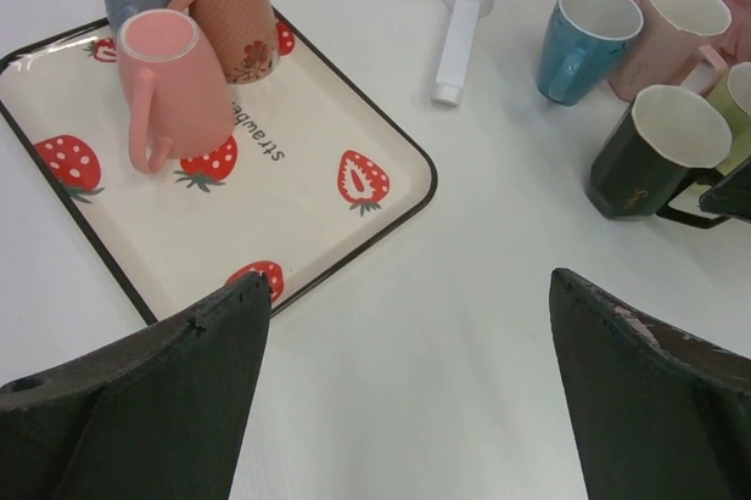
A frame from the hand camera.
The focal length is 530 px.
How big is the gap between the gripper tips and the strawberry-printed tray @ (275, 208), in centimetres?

Approx. 31.9 centimetres

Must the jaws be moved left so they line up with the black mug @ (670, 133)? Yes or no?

No

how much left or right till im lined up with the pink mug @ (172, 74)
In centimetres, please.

Left by 17.6 centimetres

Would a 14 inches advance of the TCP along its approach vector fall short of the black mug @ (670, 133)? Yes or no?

No

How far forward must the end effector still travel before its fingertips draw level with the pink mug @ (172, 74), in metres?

Approx. 0.248 metres

